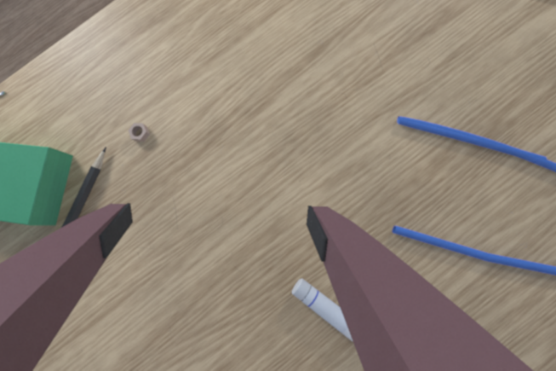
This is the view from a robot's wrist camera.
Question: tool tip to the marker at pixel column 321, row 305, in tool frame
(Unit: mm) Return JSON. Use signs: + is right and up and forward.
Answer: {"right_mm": 71, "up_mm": -108, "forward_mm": 56}

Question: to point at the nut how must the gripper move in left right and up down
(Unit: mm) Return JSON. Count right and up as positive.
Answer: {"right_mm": -96, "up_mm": 4}

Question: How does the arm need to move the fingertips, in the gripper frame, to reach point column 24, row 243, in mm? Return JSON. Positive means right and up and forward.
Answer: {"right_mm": -198, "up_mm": -95, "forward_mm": 115}

